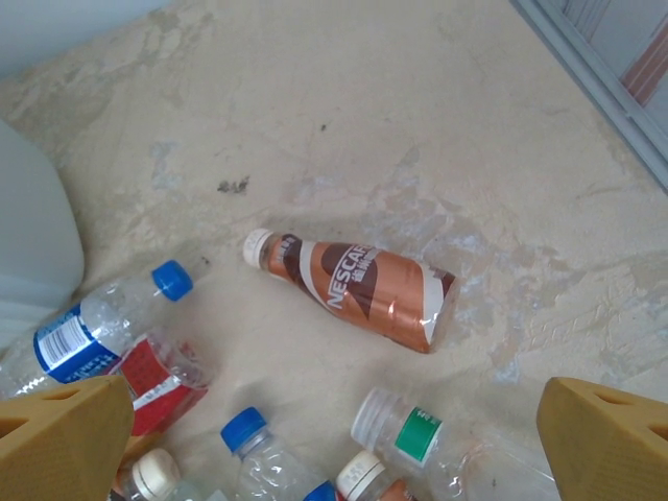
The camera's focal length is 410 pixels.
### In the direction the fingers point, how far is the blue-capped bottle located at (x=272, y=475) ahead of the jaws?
The blue-capped bottle located at (x=272, y=475) is 10.5 cm ahead.

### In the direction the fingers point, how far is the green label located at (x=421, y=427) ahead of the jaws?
The green label located at (x=421, y=427) is 10.9 cm ahead.

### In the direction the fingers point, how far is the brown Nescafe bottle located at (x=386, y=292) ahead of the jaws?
The brown Nescafe bottle located at (x=386, y=292) is 15.5 cm ahead.

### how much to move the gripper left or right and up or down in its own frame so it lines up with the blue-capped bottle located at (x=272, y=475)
In the gripper's frame, pointing the fingers straight at the blue-capped bottle located at (x=272, y=475) calls for a shift of 4.1 cm left and 18.5 cm down.

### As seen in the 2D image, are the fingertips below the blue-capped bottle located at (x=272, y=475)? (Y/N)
N.

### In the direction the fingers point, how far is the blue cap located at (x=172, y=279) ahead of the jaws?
The blue cap located at (x=172, y=279) is 20.3 cm ahead.

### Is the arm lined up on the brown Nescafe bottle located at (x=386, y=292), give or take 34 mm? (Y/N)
N.

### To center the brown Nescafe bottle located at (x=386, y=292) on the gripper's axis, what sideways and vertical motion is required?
The in-plane displacement from the gripper axis to the brown Nescafe bottle located at (x=386, y=292) amounts to 3.3 cm right and 7.2 cm down.

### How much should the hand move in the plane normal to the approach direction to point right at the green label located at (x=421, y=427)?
In the gripper's frame, pointing the fingers straight at the green label located at (x=421, y=427) calls for a shift of 5.4 cm right and 14.1 cm down.

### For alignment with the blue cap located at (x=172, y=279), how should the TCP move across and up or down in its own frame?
The sideways and vertical offset from the gripper's axis to the blue cap located at (x=172, y=279) is 12.6 cm left and 9.2 cm down.

